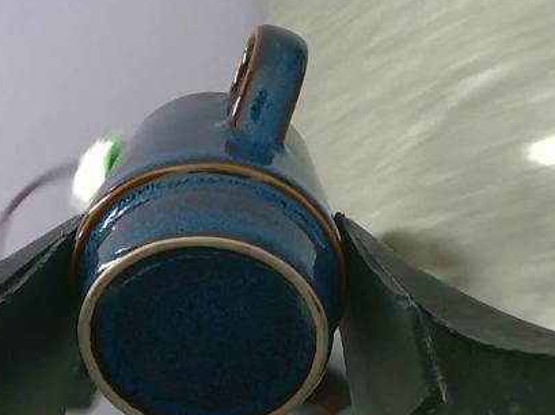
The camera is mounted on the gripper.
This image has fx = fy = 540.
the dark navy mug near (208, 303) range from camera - 10.4 cm
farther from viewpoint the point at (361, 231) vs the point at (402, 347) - The point at (361, 231)
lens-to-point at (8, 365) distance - 8.9 cm
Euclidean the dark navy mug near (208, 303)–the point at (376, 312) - 3.1 cm
